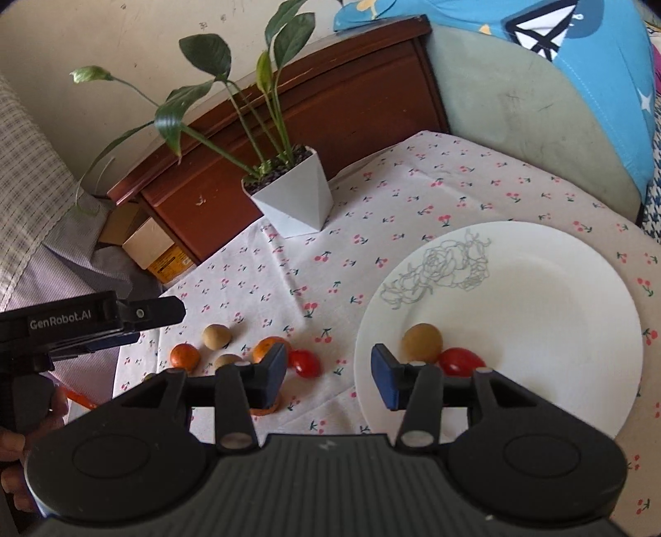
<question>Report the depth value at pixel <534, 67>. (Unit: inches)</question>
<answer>8.0 inches</answer>
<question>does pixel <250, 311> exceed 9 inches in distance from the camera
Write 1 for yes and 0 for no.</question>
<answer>1</answer>
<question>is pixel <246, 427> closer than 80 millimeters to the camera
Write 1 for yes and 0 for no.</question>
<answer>1</answer>
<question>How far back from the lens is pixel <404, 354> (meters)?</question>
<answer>0.190 meters</answer>
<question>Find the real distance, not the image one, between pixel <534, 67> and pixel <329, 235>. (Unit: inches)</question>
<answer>12.0 inches</answer>
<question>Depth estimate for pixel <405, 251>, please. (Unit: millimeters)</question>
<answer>276 millimeters</answer>
